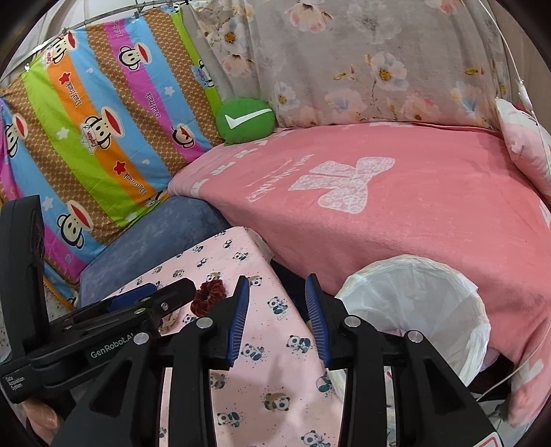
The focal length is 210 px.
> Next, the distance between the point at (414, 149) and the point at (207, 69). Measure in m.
1.166 m
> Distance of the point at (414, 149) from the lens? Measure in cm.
50.2 cm
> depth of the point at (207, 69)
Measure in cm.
93.9 cm
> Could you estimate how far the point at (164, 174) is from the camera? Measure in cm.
97.8 cm
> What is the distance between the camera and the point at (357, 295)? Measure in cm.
30.8 cm
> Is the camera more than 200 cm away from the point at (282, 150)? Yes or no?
no
